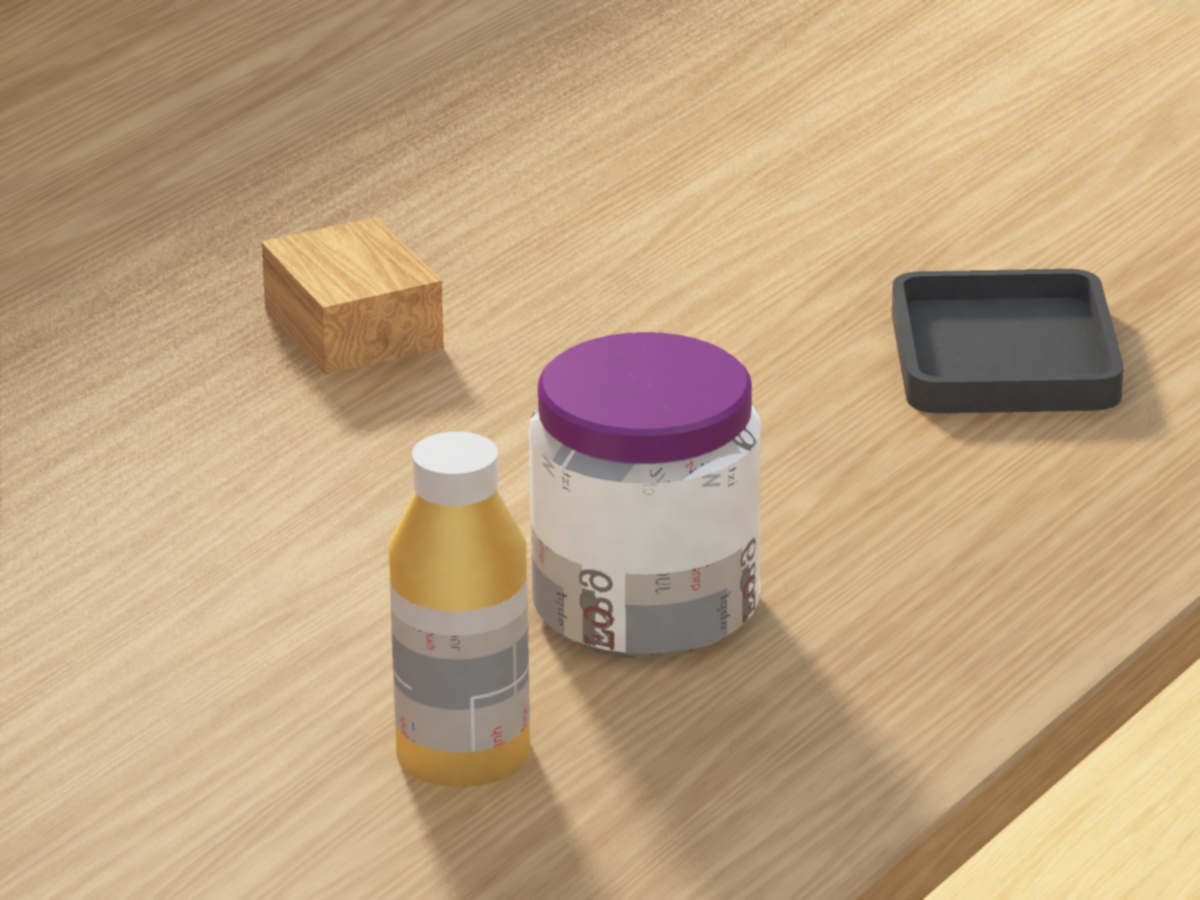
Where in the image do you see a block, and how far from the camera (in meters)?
(352, 295), 1.851 meters

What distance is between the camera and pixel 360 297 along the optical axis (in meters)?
1.849

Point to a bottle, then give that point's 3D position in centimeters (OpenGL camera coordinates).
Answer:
(459, 619), at (-5.0, -6.0, -154.8)

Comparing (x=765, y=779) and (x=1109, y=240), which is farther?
(x=1109, y=240)

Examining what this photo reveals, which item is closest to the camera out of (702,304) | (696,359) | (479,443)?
(479,443)

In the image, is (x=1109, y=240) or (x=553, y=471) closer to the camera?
(x=553, y=471)

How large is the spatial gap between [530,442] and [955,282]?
1.049 ft

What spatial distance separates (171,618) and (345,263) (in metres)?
0.245

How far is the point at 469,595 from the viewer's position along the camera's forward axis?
5.066 feet

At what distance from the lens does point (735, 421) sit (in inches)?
64.01

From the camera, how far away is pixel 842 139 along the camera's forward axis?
6.745ft

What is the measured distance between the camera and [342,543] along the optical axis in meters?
1.735

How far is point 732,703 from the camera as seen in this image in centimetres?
163.0

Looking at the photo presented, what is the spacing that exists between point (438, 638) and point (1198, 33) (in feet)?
2.463

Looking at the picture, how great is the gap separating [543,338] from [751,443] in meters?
0.264

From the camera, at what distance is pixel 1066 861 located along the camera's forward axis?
3.109 m

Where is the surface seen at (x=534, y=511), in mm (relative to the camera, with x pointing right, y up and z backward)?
(-25, -23, -1657)

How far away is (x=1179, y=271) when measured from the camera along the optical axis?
193.5cm

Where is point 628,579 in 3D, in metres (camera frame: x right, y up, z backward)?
(0.011, -0.048, -1.635)
